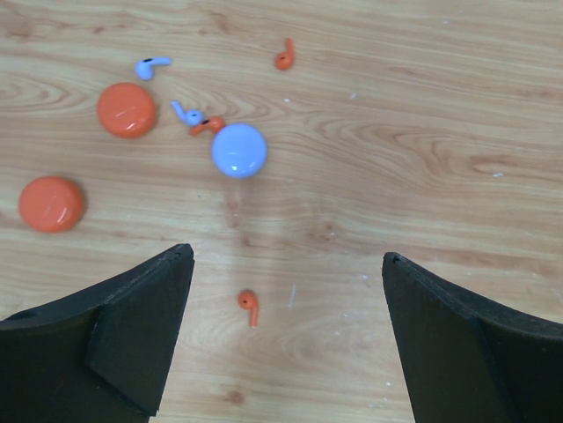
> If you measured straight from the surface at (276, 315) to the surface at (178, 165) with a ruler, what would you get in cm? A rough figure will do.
about 17 centimetres
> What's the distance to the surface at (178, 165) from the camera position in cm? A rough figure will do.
about 32 centimetres
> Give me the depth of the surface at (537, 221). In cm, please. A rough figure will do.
about 34 centimetres
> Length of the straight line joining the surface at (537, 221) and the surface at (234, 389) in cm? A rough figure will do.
about 34 centimetres
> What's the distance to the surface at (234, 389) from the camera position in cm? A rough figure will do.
about 31 centimetres
